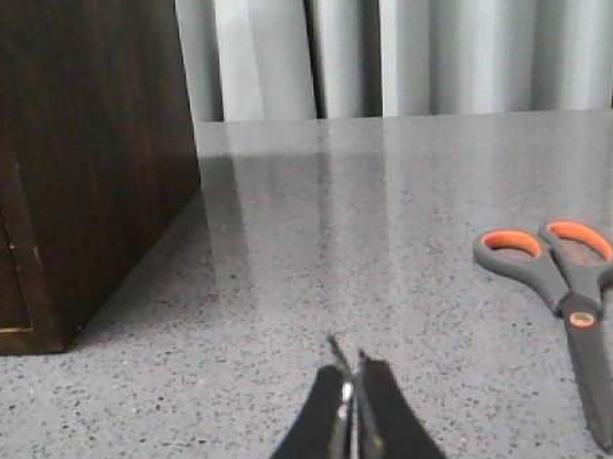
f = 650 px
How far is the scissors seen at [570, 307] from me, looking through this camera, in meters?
Maybe 0.307 m.
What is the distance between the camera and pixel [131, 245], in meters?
0.403 m or so.
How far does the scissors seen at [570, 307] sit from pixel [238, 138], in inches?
Close to 18.1 in.
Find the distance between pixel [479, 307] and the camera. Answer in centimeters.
Around 33.0 cm.
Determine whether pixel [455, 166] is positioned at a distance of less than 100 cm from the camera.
Yes.
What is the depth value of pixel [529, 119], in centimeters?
68.3 cm or so.
